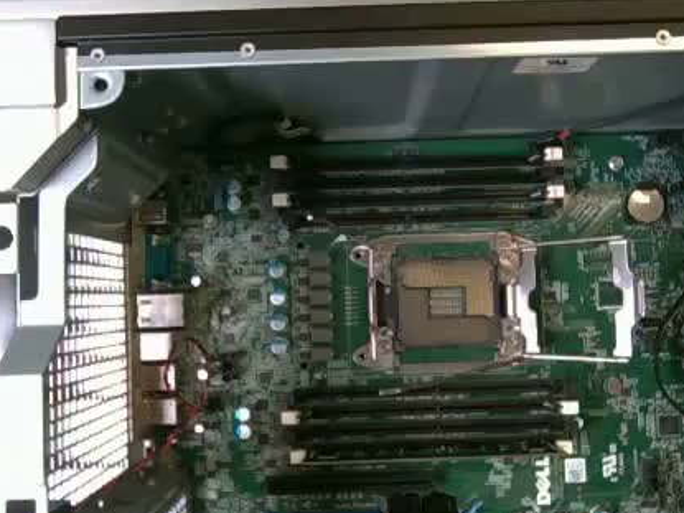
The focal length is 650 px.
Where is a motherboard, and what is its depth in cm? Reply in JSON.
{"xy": [411, 317], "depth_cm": 35.6}
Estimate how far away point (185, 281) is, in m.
0.358
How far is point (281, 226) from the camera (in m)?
0.361
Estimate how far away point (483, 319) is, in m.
0.356
